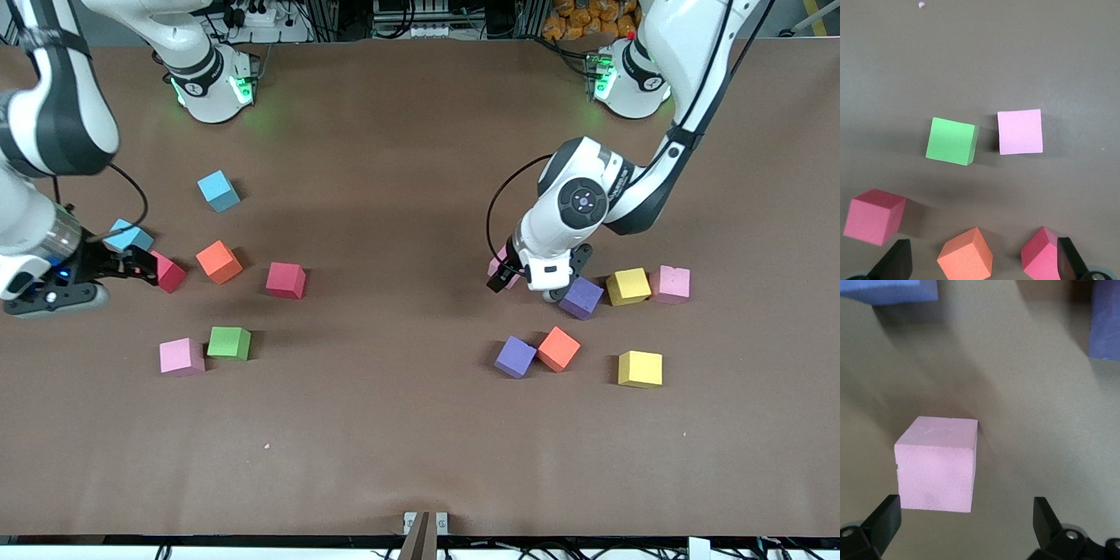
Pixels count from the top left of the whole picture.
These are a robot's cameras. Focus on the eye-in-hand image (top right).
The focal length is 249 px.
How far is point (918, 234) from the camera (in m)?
0.426
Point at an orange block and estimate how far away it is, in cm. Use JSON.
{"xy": [965, 259], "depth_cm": 36.4}
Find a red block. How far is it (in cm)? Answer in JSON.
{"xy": [1045, 260], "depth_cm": 35.5}
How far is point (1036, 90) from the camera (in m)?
0.397
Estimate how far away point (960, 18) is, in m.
0.391
